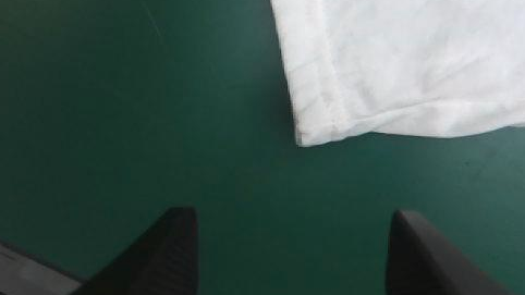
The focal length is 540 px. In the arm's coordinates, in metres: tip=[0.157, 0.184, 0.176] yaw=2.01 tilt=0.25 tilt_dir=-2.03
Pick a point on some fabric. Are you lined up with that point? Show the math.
Fabric: pixel (451, 3)
Going straight down, the gripper lands at: (326, 152)
Gap right in the image ≈ 0.042 m
Gap up in the image ≈ 0.057 m
Image right, in the arm's axes = (cos(yaw), sin(yaw)) = (cos(2.01), sin(2.01)) = (-0.425, 0.905)
Image up, in the arm's axes = (-sin(yaw), cos(yaw)) = (-0.905, -0.425)
Move = gap right × image right + gap up × image up = 0.042 × (-0.425, 0.905) + 0.057 × (-0.905, -0.425) = (-0.069, 0.014) m
Goal = tip + move = (0.157, 0.184) + (-0.069, 0.014) = (0.088, 0.198) m
Distance to move = √((-0.069)² + 0.014²) = 0.070 m
Lined up (within 0.02 m)? 0.070 ≥ 0.02, so no
